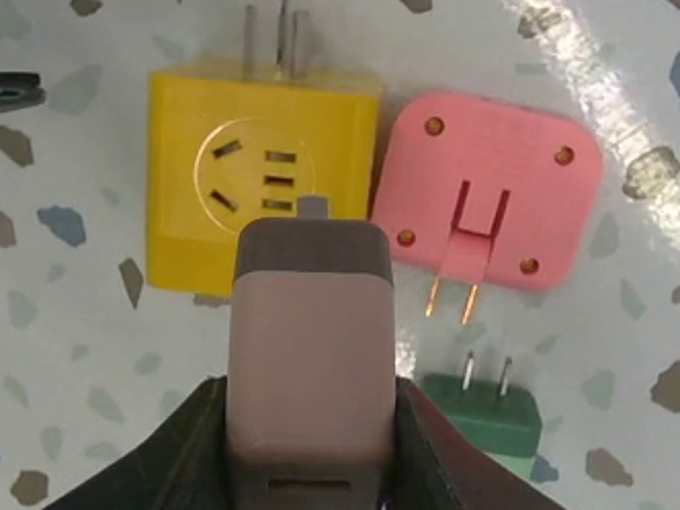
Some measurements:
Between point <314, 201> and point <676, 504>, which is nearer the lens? Point <314, 201>
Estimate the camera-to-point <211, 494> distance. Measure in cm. 10.5 centimetres
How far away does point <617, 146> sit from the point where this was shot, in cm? 25.7 centimetres
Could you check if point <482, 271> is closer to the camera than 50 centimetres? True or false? True
